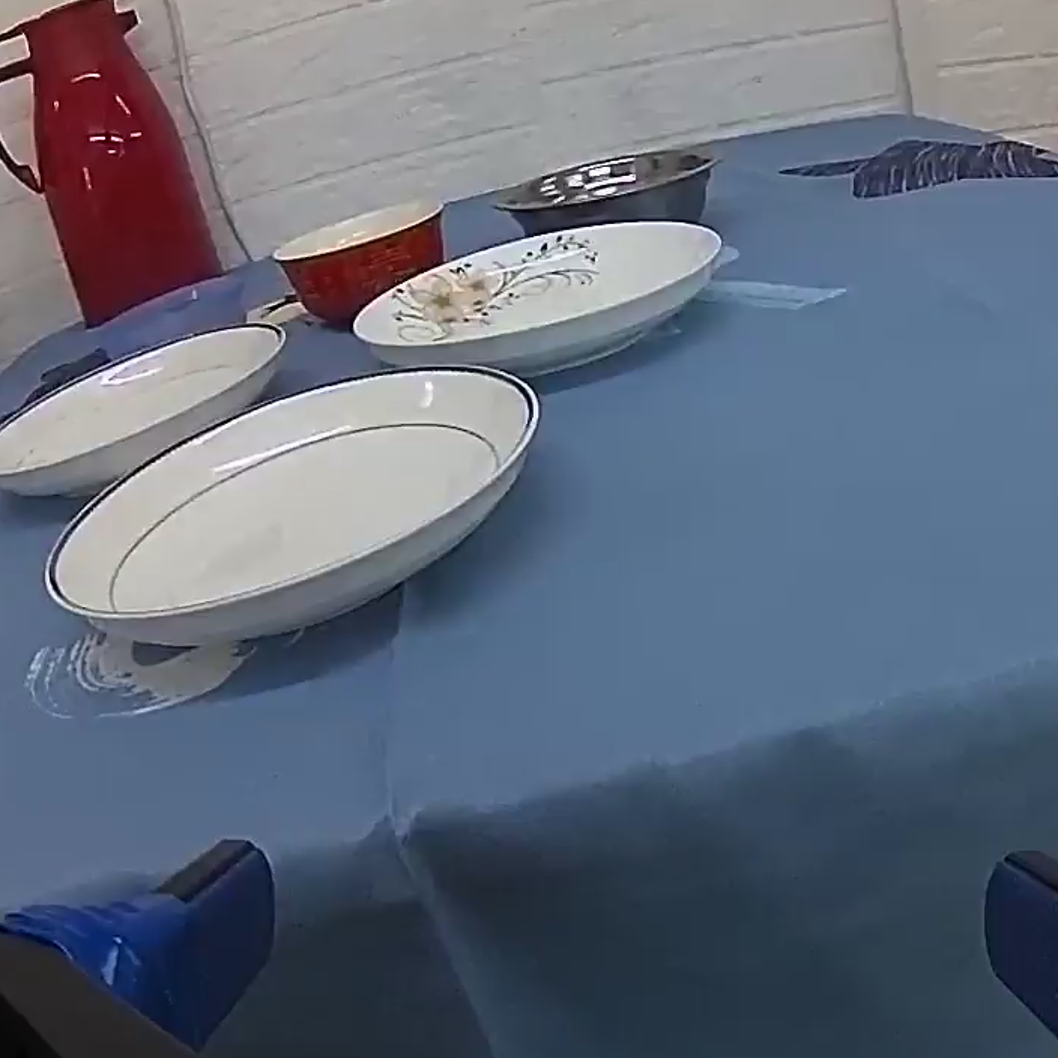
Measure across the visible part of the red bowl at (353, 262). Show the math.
Real size ≈ 9.7 cm
Edges: (298, 297), (439, 214)
Apparent size = √((439 - 298)² + (297 - 214)²) = 164 px
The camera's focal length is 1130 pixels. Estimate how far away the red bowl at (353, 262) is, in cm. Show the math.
Depth = focal length × real size / apparent size = 1130 × 9.7 / 164 = 66.8 cm
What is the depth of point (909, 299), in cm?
49.1
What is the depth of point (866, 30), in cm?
100.5
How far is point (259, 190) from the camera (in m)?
0.992
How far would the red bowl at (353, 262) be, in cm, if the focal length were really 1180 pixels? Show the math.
Depth = focal length × real size / apparent size = 1180 × 9.7 / 164 = 69.8 cm
